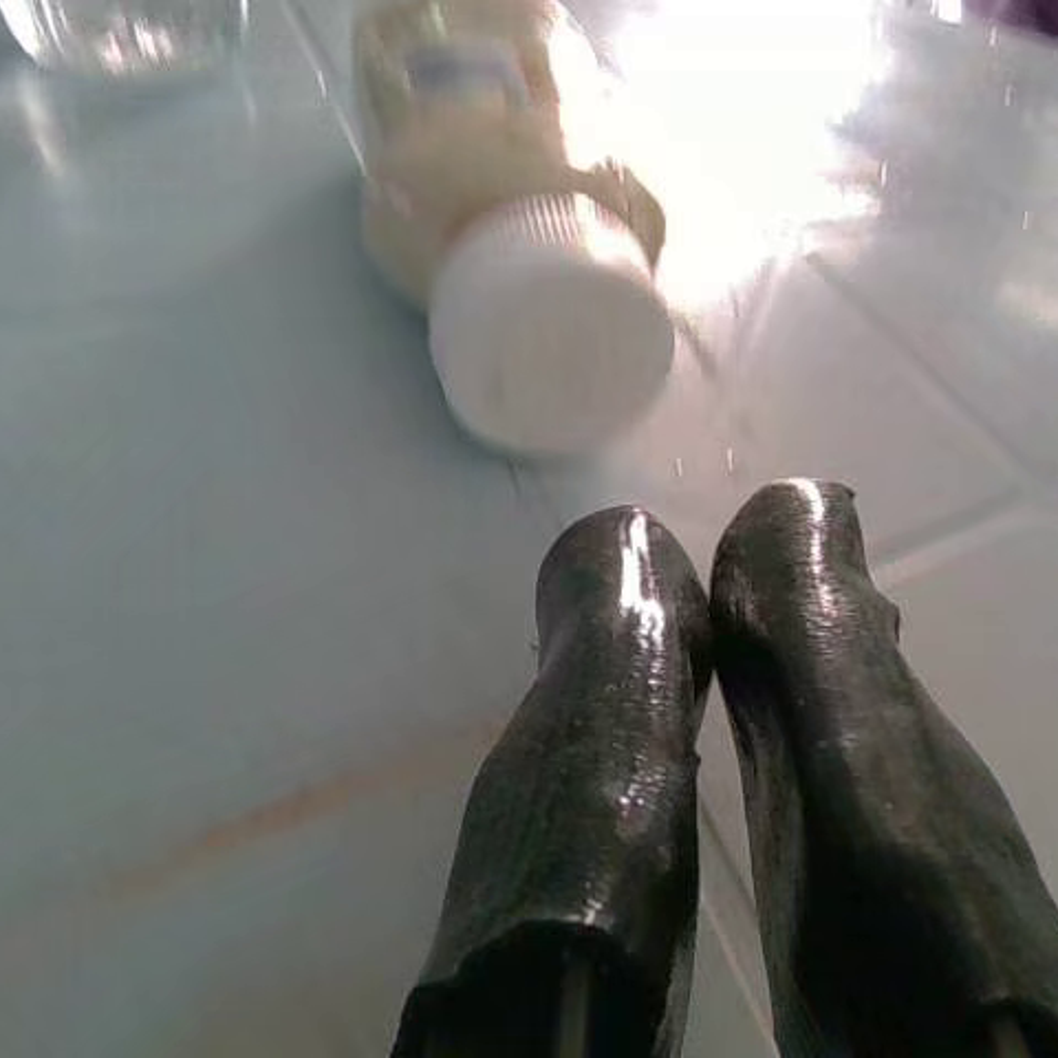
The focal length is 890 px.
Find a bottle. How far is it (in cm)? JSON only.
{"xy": [510, 221], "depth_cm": 13.1}
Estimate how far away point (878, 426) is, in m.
0.18
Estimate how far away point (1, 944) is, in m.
0.08
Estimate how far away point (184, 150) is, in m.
0.21
